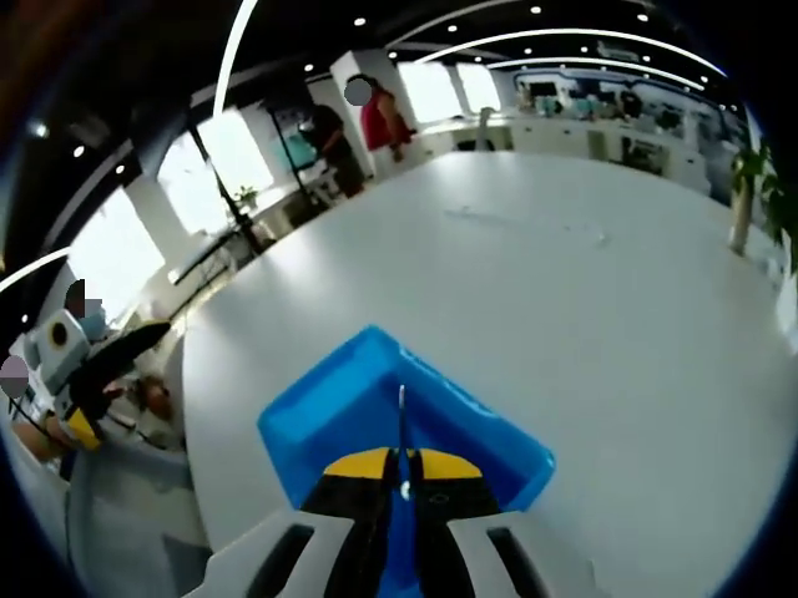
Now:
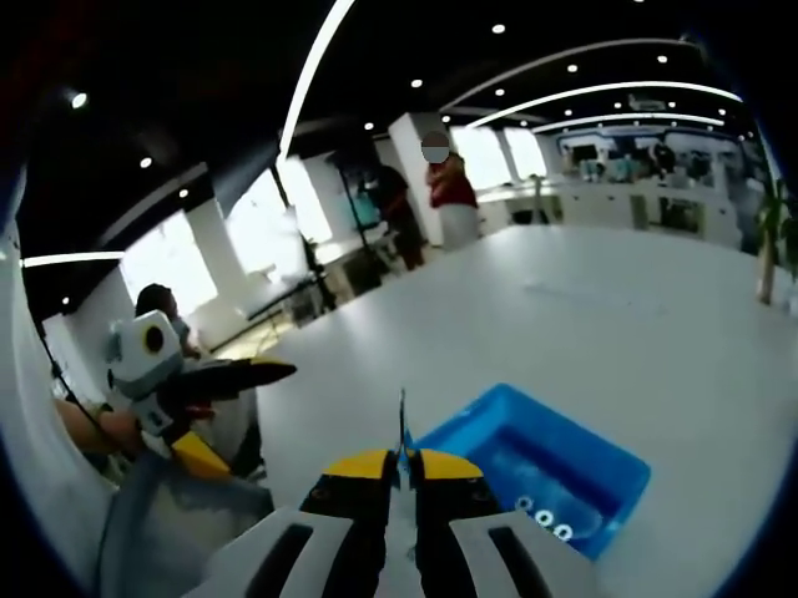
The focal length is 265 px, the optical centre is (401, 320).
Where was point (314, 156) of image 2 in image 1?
[250, 104]
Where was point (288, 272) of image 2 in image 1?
[217, 227]
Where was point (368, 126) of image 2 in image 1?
[308, 68]
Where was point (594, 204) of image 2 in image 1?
[547, 137]
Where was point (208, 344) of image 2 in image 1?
[163, 314]
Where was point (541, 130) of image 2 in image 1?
[497, 66]
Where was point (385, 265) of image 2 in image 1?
[325, 204]
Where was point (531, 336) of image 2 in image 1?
[442, 265]
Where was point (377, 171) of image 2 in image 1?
[311, 111]
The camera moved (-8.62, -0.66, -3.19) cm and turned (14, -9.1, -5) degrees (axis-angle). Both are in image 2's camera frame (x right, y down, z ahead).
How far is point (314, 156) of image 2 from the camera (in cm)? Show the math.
Match in image 1: (250, 104)
Lens distortion: too large to triangulate
Depth by eye ≈ 346.8 cm
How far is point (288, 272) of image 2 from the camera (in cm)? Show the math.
Match in image 1: (217, 227)
Lens distortion: too large to triangulate
Depth by eye ≈ 93.8 cm
